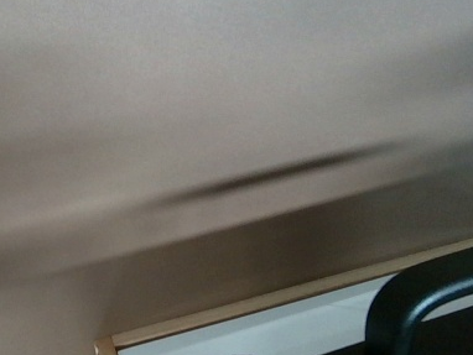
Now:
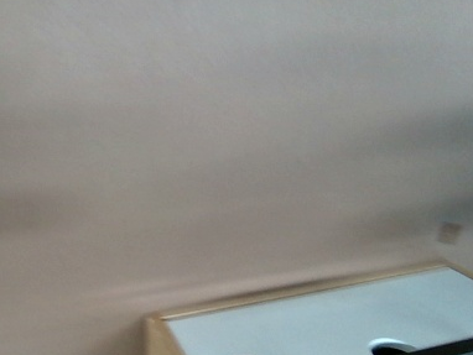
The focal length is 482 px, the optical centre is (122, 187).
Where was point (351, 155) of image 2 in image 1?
[383, 83]
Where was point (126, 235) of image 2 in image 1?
[42, 241]
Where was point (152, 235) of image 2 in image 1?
[83, 237]
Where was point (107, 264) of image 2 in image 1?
[20, 284]
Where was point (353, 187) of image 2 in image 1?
[391, 132]
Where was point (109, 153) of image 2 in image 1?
out of view
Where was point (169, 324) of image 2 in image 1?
out of view
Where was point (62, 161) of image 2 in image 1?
out of view
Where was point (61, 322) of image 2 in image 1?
out of view
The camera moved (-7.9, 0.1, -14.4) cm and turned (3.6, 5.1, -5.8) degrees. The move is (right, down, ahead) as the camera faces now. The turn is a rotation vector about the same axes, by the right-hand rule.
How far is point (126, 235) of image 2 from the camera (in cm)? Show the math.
Match in image 1: (42, 241)
Lens distortion: small
Corrected for the turn = (42, 241) rotated by (-3.6, -5.1, 5.8) degrees = (-11, 262)
Parallax in x = -11 - 126 = -137 px
Pixels from centre = -11 - 122 = -133 px
Depth = (focal length * move right - pixels from centre * move ahead) / parallax = (482 * (-7.9) - (-133) * (-14.4)) / (-137) = (-3807.8 - 1915.2) / (-137) = -5723 / (-137) = 41.8 cm
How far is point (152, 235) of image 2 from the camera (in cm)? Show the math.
Match in image 1: (83, 237)
Lens distortion: small
Corrected for the turn = (83, 237) rotated by (-3.6, -5.1, 5.8) degrees = (32, 262)
Parallax in x = 32 - 152 = -120 px
Pixels from centre = 32 - 122 = -90 px
Depth = (focal length * move right - pixels from centre * move ahead) / parallax = (482 * (-7.9) - (-90) * (-14.4)) / (-120) = (-3807.8 - 1296) / (-120) = -5103.8 / (-120) = 42.5 cm
